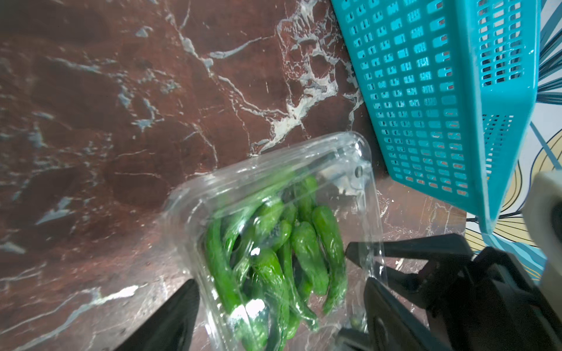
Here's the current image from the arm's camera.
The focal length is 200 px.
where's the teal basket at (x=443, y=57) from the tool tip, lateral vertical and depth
right by 11.7 cm, up by 9.5 cm, forward by 9.9 cm
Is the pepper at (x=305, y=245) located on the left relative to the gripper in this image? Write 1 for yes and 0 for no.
0
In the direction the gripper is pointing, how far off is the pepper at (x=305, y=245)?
around 4.4 cm
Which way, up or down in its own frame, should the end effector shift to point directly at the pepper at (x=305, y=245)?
down
